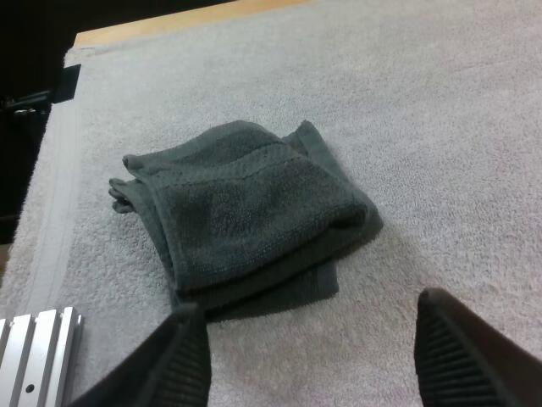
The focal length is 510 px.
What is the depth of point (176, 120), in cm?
50.2
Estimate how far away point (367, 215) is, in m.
0.35
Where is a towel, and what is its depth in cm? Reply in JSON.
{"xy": [247, 211], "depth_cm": 35.1}
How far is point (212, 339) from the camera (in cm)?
33.9
